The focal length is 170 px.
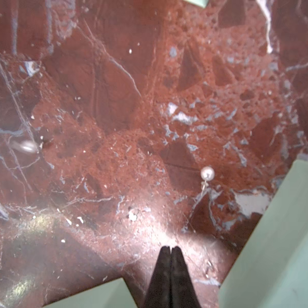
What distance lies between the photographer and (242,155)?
96 millimetres

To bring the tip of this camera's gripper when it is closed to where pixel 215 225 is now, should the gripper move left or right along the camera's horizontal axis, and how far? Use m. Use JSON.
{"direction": "right", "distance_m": 0.030}

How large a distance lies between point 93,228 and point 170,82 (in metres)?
0.111

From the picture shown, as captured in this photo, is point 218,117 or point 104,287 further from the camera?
point 104,287

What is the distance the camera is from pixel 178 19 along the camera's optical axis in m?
0.099

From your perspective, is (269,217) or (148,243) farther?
(148,243)

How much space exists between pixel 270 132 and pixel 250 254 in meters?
0.064

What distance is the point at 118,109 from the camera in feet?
0.383

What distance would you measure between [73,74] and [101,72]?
0.021 m

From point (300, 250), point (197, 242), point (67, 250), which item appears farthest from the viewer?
point (67, 250)

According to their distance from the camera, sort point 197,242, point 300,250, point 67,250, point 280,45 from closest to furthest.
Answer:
point 300,250
point 280,45
point 197,242
point 67,250

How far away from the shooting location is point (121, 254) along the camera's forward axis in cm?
12.8

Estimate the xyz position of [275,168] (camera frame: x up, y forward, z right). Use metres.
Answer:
(-0.008, 0.091, 0.069)

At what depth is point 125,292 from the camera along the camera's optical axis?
0.126m

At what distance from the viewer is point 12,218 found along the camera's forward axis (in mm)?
157

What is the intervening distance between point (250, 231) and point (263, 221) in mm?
11

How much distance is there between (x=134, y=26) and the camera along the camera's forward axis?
0.108 meters

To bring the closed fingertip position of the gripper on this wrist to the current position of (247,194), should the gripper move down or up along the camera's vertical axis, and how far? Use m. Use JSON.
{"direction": "up", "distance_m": 0.028}

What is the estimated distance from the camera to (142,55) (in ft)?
0.354

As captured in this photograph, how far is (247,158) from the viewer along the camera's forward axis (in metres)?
0.095

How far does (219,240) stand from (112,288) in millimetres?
80

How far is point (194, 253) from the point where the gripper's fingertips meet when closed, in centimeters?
2.6

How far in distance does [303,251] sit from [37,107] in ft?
0.571

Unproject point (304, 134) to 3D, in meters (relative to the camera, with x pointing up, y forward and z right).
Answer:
(0.010, 0.086, 0.080)

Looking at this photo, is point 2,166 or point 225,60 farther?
point 2,166

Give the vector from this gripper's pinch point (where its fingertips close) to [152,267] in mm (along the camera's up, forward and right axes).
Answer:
(-23, 27, -10)

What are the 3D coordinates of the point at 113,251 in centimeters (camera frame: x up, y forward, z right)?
(-6.7, 13.0, -2.9)
